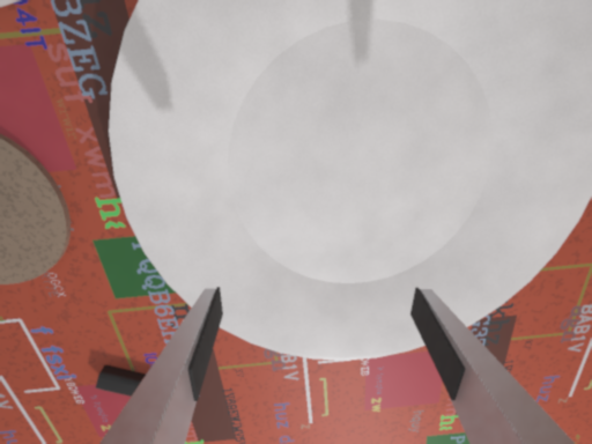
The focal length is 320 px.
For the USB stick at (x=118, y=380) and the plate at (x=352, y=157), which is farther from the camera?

Of the USB stick at (x=118, y=380) and the plate at (x=352, y=157), the more distant from the viewpoint is the USB stick.

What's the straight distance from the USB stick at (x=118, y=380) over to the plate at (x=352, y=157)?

The USB stick at (x=118, y=380) and the plate at (x=352, y=157) are 8.2 inches apart.

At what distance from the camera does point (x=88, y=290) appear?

Seen from the camera, point (x=88, y=290) lies at a depth of 7.7 inches.

